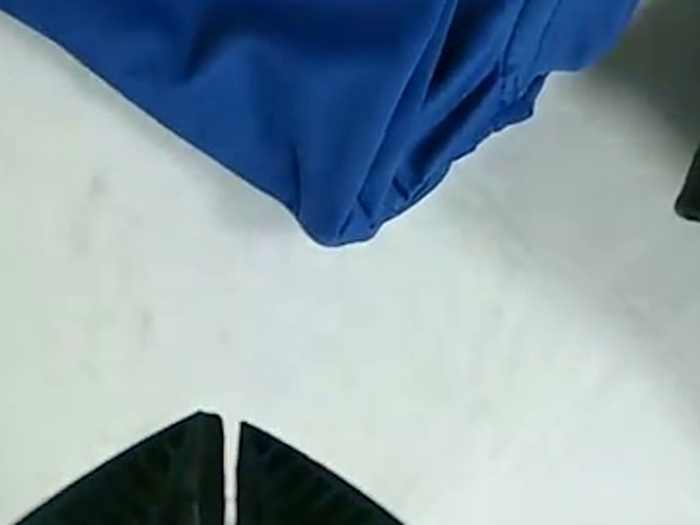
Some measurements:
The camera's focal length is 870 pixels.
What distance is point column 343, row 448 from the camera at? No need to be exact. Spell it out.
twenty-six centimetres
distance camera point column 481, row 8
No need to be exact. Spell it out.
twenty-one centimetres
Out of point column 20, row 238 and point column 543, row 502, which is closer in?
point column 20, row 238
